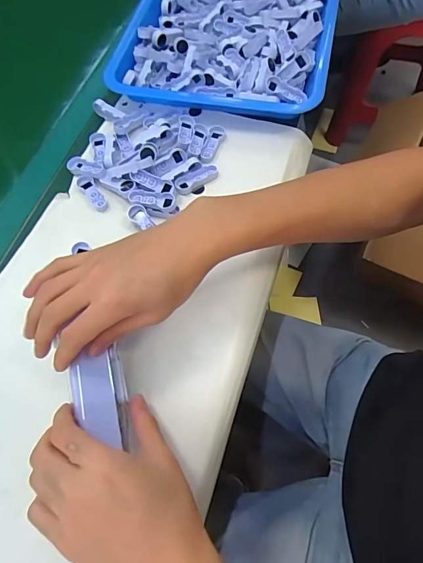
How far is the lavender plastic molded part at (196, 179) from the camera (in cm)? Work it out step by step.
Opposite edges: (176, 189), (216, 167)
True span ~ 5.1 cm
Span in pixels = sqrt((216 - 176)**2 + (189 - 167)**2) = 46 px
Focal length ~ 380 px
Distance = focal length * true span / span in pixels = 380 * 5.1 / 46 = 42.1 cm
